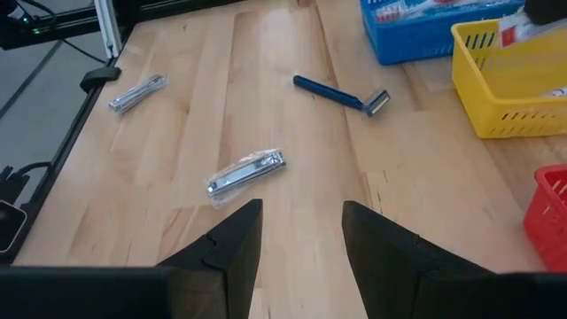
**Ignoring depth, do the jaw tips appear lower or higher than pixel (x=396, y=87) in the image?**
The jaw tips are lower in the image.

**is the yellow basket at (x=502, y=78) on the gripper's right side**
yes

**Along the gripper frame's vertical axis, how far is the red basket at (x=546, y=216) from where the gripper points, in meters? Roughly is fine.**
It's 0.04 m down.

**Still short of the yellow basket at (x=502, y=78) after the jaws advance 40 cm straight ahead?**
no

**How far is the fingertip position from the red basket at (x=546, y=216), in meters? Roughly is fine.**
0.17 m, roughly.

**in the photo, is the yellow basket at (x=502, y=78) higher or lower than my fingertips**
The yellow basket at (x=502, y=78) is higher in the photo.

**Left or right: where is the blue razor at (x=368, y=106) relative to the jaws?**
Confirmed: right.

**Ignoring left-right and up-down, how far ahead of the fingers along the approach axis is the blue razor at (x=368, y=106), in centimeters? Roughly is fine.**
Close to 19 cm.

